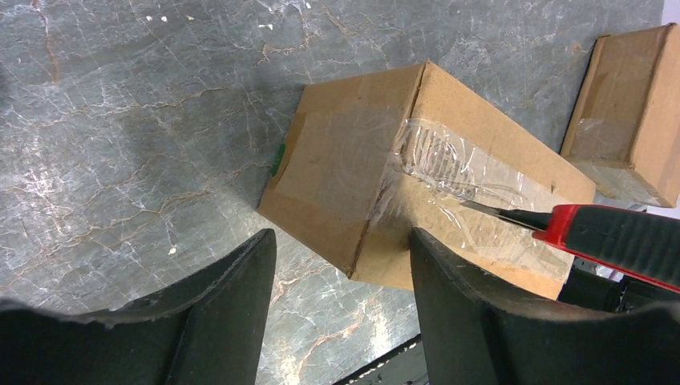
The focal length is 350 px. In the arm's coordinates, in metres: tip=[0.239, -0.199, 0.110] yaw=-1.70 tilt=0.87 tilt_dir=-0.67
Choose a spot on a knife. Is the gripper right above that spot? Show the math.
Knife: pixel (617, 241)
Going straight down, the gripper lands at: (341, 236)
Offset right in the image ≈ 0.032 m
Offset up in the image ≈ 0.015 m
Image right, in the arm's axes = (cos(yaw), sin(yaw)) = (cos(-1.70), sin(-1.70)) = (-0.129, -0.992)
Image up, in the arm's axes = (-sin(yaw), cos(yaw)) = (0.992, -0.129)
Move = offset right * image right + offset up * image up = 0.032 * (-0.129, -0.992) + 0.015 * (0.992, -0.129) = (0.011, -0.034) m
Goal = tip + move = (0.239, -0.199) + (0.011, -0.034) = (0.250, -0.233) m
Distance to move = sqrt(0.011^2 + (-0.034)^2) = 0.036 m
Lined up (within 0.02 m)? 0.036 >= 0.02, so no
